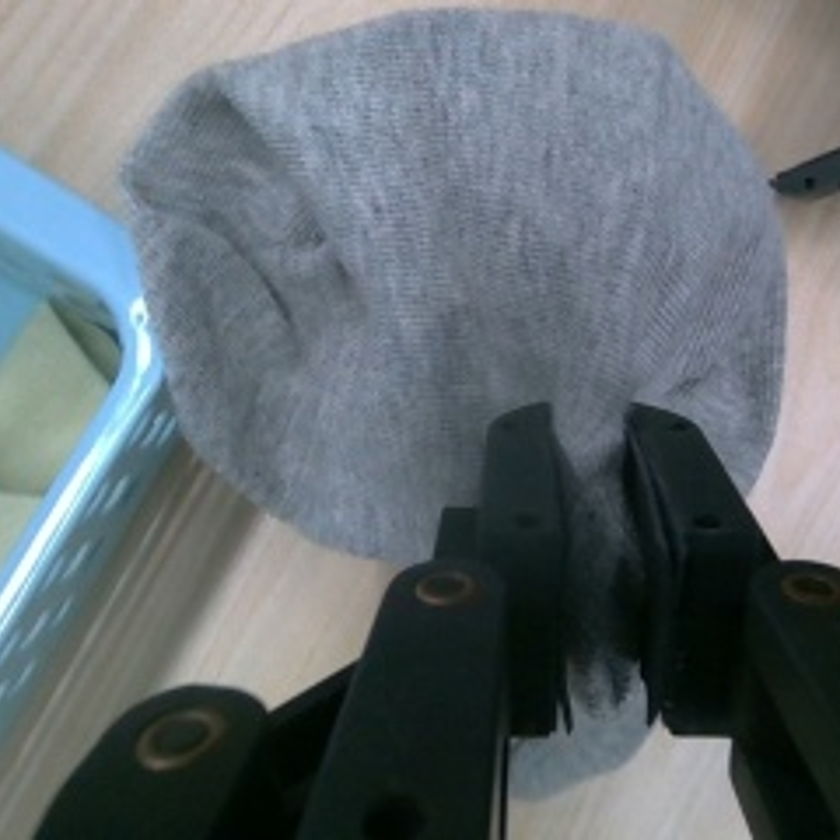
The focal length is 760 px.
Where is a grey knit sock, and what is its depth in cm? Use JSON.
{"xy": [456, 218], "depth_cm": 11.4}
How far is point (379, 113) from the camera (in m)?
0.109
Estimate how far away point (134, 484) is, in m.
0.164
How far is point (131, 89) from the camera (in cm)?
19.1
